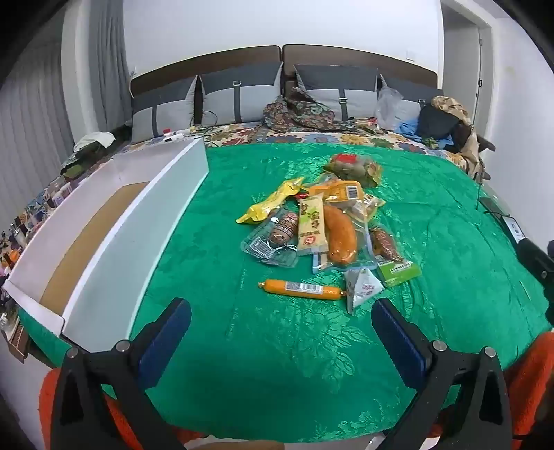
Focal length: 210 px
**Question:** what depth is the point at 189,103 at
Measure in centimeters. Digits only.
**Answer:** 116.6

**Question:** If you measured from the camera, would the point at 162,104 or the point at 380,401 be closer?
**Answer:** point at 380,401

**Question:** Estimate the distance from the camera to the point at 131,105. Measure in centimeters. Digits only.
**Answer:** 119.5

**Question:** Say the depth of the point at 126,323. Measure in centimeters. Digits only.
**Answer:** 19.7

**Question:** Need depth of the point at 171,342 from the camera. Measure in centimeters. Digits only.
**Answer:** 8.0

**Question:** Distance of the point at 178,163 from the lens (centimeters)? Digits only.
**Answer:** 33.6

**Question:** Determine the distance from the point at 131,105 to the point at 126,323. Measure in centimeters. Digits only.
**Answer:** 189.1

